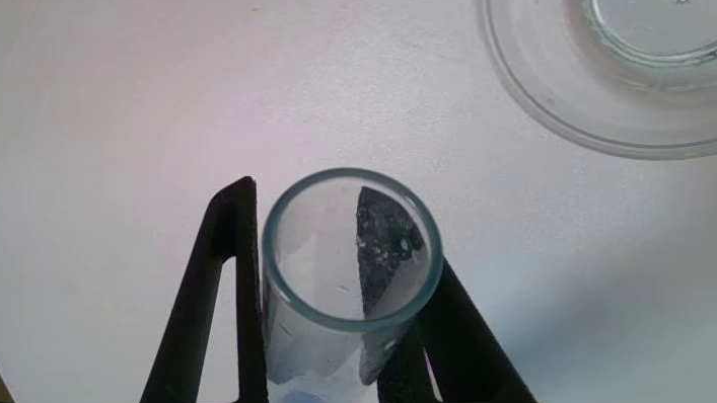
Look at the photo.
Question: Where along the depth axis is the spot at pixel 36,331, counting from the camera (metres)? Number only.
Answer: 0.381

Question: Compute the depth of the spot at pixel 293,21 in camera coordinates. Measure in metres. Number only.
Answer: 0.259

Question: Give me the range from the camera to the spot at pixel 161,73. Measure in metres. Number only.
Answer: 0.294

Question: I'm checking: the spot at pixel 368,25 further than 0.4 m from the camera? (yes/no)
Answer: no

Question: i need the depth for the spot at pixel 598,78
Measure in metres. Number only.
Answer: 0.216

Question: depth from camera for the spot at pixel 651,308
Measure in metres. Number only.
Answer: 0.223

